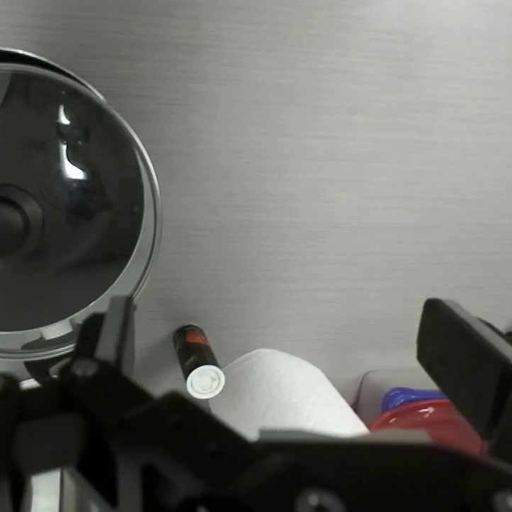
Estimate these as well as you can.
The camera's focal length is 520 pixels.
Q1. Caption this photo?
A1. A robot gripper hovers over a metal surface with a lidded pot, a small dark bottle and a white cloth or paper.

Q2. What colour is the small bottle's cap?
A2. White

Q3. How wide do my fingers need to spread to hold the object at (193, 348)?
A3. For the object at (193, 348), the width is 3.9cm.

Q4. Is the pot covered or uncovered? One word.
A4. Covered

